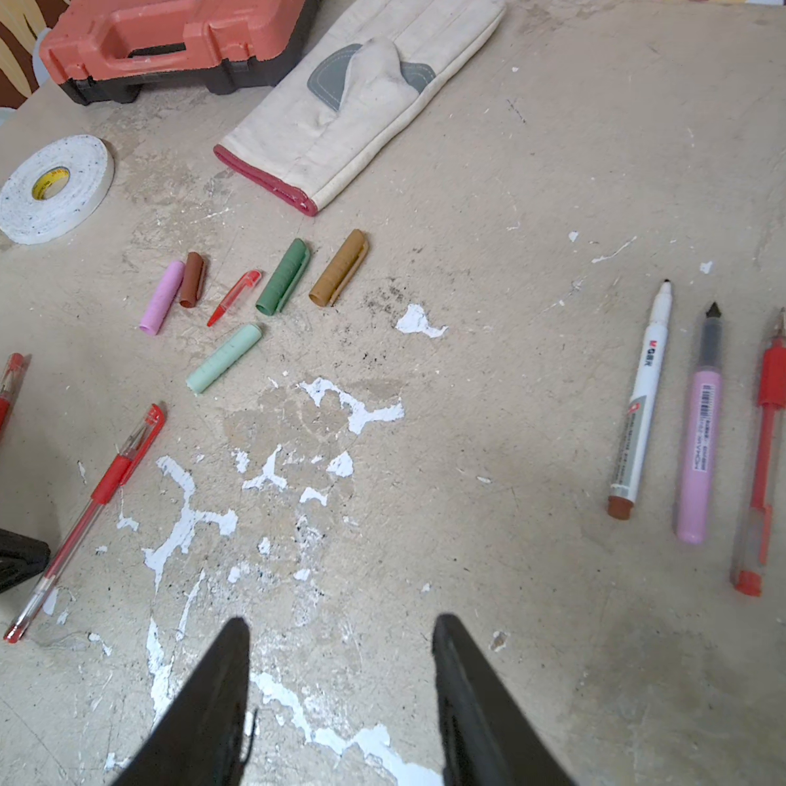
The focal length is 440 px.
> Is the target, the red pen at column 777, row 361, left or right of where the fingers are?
right
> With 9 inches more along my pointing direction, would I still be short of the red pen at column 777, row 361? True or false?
False.
